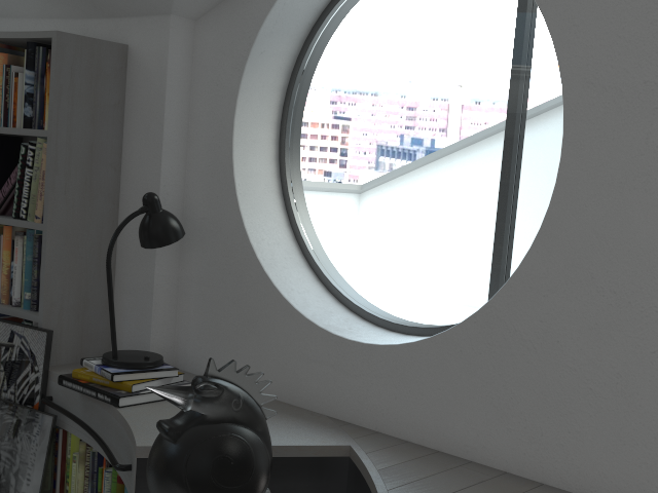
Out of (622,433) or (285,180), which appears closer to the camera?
(622,433)

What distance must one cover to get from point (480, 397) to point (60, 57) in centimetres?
214

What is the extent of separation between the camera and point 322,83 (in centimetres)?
3317

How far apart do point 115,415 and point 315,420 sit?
0.71 meters

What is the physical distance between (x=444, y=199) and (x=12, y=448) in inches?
791

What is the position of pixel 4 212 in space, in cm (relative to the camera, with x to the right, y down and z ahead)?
(-141, -15, 405)

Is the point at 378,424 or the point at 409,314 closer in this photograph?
the point at 378,424

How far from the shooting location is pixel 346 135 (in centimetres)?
3340

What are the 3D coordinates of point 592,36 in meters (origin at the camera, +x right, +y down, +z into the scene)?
(0.77, -0.62, 2.66)

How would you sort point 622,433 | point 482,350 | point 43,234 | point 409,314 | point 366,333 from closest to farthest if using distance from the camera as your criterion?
point 622,433, point 482,350, point 366,333, point 43,234, point 409,314

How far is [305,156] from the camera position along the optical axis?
33330mm

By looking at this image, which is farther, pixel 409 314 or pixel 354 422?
pixel 409 314

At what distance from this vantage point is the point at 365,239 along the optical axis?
23.7 m

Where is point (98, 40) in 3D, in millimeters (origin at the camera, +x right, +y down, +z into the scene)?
(-950, -849, 3825)

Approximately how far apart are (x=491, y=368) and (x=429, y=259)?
20539 millimetres

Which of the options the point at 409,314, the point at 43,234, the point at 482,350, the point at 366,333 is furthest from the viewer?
the point at 409,314

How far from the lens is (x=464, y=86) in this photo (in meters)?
33.3

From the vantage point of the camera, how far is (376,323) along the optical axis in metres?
3.54

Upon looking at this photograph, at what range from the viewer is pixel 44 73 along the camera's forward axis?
12.5ft

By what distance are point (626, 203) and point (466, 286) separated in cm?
2067

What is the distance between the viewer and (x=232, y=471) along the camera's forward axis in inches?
90.1

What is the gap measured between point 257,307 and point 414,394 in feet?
2.68

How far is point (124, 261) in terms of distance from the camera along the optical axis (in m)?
3.97
